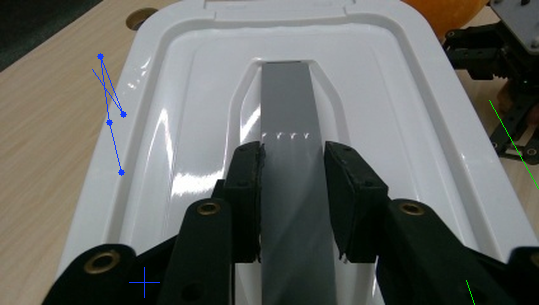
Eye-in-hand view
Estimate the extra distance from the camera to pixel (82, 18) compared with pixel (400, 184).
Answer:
about 21.8 centimetres
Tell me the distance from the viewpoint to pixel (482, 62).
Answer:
about 23.2 centimetres
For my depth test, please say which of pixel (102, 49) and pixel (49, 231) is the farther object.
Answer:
pixel (102, 49)
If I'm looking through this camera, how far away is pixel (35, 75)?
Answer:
about 33.0 centimetres
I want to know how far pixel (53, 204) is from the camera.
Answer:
about 24.9 centimetres
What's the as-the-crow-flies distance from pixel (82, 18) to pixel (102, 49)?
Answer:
about 8.0 centimetres
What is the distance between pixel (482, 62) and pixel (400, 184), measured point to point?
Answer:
about 15.7 centimetres
